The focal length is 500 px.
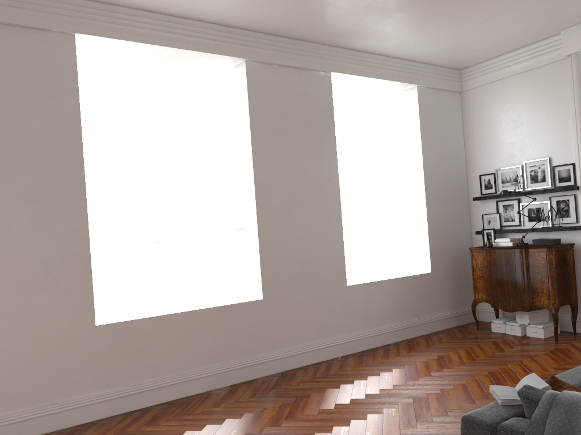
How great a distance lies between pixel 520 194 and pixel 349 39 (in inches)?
127

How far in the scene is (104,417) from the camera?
476 centimetres

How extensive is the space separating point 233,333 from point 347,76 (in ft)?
12.1

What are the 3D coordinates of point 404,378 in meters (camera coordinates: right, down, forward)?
(1.21, 1.58, 5.30)

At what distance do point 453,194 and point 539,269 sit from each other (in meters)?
1.85

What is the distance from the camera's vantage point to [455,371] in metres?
5.39

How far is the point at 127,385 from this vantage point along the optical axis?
16.1 feet

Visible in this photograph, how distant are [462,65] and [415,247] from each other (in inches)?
114

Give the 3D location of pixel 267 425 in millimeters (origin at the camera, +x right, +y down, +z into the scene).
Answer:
(-196, 1676, 4281)

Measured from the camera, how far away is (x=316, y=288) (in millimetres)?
6241

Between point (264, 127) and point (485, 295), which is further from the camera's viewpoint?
point (485, 295)

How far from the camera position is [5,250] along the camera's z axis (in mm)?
4374

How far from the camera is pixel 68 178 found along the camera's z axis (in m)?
4.69

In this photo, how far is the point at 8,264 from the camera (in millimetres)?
4385

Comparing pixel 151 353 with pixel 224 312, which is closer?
pixel 151 353

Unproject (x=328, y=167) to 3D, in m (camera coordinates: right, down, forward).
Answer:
(0.49, -0.78, 6.45)

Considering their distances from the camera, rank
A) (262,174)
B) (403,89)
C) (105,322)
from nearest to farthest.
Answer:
(105,322)
(262,174)
(403,89)

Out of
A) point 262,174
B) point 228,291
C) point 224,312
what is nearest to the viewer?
point 224,312

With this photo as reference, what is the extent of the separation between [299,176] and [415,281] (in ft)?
8.00

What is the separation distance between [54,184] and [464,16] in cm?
486

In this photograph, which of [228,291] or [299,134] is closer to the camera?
[299,134]

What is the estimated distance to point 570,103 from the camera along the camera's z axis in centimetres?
664

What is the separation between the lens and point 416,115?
7506mm
